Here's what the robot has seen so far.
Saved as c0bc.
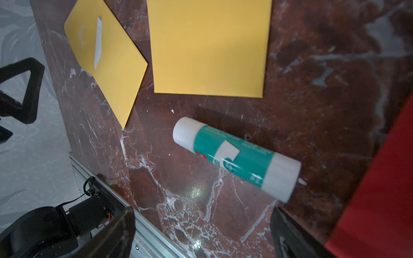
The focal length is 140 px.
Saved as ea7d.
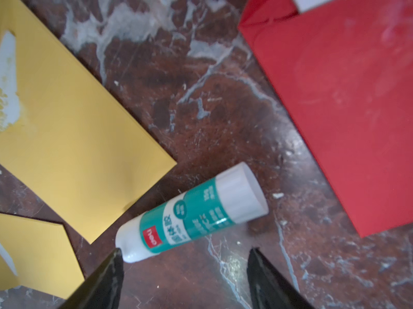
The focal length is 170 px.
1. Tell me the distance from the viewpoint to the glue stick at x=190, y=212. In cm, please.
approx. 8 centimetres
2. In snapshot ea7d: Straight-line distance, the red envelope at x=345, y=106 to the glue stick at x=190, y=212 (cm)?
approx. 7 centimetres
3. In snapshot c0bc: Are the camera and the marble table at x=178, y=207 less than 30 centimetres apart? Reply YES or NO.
YES
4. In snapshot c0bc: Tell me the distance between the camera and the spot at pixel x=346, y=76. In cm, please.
approx. 7 centimetres
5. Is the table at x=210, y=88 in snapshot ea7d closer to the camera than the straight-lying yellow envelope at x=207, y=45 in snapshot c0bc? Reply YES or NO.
YES
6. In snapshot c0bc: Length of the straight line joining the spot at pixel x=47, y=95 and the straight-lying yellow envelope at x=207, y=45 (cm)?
approx. 61 centimetres
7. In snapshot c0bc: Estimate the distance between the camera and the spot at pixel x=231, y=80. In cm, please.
approx. 10 centimetres
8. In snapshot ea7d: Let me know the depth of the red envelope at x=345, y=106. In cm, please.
approx. 8 centimetres
